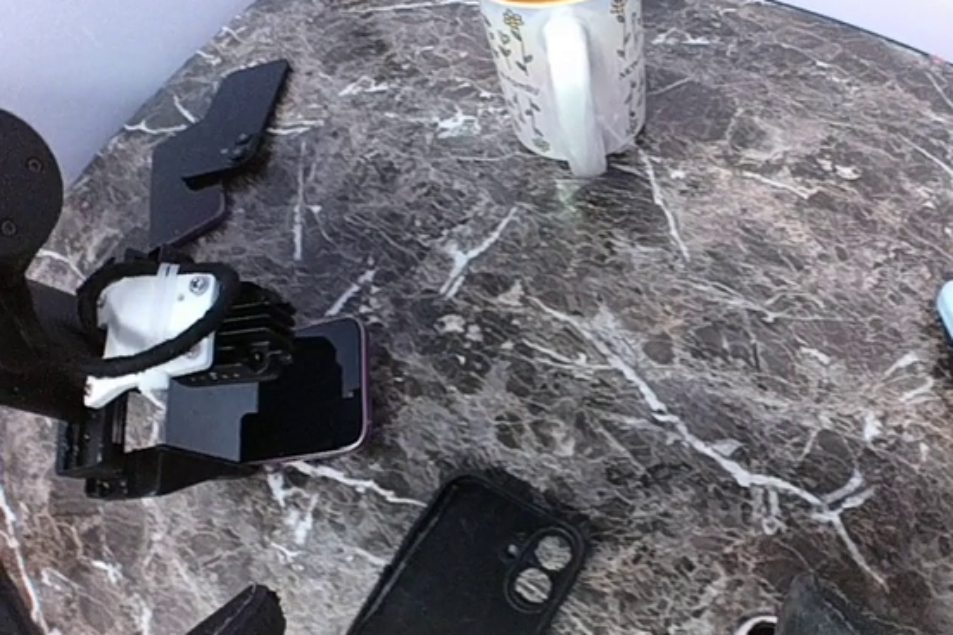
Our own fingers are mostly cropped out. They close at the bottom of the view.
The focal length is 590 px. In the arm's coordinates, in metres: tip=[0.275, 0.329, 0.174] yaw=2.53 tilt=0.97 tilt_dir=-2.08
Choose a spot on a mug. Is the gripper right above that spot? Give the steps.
Mug: at (542, 6)
Where the gripper would land: (592, 629)
Gap right in the picture ≈ -0.001 m
Gap up in the picture ≈ 0.256 m
Picture right, in the arm's axes = (cos(yaw), sin(yaw)) = (cos(2.53), sin(2.53)) = (-0.819, 0.574)
Picture up, in the arm's axes = (-sin(yaw), cos(yaw)) = (-0.574, -0.819)
Move = gap right · picture right + gap up · picture up = -0.001 · (-0.819, 0.574) + 0.256 · (-0.574, -0.819) = (-0.146, -0.210) m
New position = tip + move = (0.275, 0.329) + (-0.146, -0.210) = (0.129, 0.119) m
Length of the move = √((-0.146)² + (-0.210)²) = 0.256 m
Lined up (within 0.02 m)? 0.256 ≥ 0.02, so no
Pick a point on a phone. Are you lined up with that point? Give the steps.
Phone: at (309, 413)
Where the gripper would land: (592, 629)
Gap right in the picture ≈ -0.145 m
Gap up in the picture ≈ 0.107 m
Picture right, in the arm's axes = (cos(yaw), sin(yaw)) = (cos(2.53), sin(2.53)) = (-0.819, 0.574)
Picture up, in the arm's axes = (-sin(yaw), cos(yaw)) = (-0.574, -0.819)
Move = gap right · picture right + gap up · picture up = -0.145 · (-0.819, 0.574) + 0.107 · (-0.574, -0.819) = (0.057, -0.171) m
New position = tip + move = (0.275, 0.329) + (0.057, -0.171) = (0.332, 0.158) m
Length of the move = √(0.057² + (-0.171)²) = 0.180 m
Lined up (within 0.02 m)? 0.180 ≥ 0.02, so no
